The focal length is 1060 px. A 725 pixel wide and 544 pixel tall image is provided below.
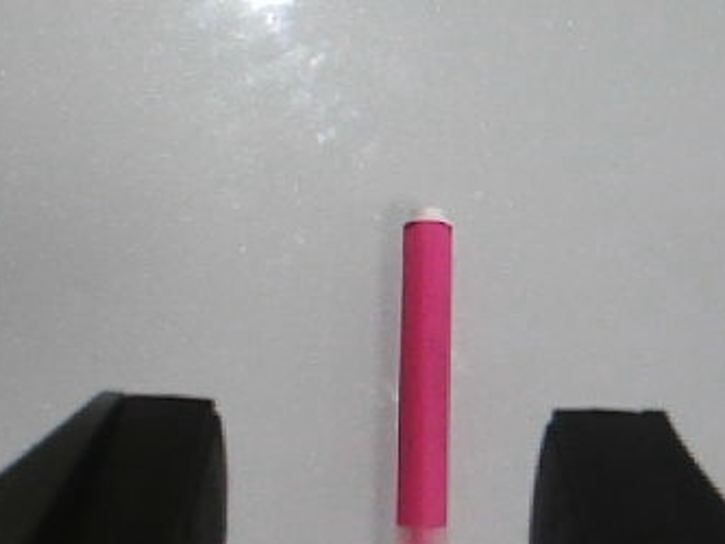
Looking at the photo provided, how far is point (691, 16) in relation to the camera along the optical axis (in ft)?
1.178

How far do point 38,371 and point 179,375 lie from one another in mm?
44

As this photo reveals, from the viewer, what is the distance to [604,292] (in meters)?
0.341

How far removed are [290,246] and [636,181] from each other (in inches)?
4.54

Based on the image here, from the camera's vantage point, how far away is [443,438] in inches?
12.65

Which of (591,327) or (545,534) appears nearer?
(545,534)

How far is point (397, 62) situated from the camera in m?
0.357

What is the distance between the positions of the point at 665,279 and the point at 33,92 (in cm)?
21.6

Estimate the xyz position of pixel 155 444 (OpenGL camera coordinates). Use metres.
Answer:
(-0.020, -0.017, -0.107)

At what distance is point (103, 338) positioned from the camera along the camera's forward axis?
340mm

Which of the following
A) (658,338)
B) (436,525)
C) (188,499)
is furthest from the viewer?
(658,338)

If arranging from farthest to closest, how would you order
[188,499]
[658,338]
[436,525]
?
[658,338]
[436,525]
[188,499]

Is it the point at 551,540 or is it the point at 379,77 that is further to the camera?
the point at 379,77

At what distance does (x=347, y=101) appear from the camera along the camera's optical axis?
355 mm

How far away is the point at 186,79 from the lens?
357 millimetres

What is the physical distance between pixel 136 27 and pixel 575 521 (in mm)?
301

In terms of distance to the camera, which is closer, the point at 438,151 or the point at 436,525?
the point at 436,525

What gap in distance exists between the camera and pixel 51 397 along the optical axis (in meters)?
0.336

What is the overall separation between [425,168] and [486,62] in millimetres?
43

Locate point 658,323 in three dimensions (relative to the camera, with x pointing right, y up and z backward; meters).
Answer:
(0.094, -0.016, -0.339)

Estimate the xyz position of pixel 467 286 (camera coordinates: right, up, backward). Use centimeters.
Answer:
(3.4, -0.5, -34.2)

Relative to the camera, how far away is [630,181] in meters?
0.348

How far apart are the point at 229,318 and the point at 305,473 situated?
5.4cm
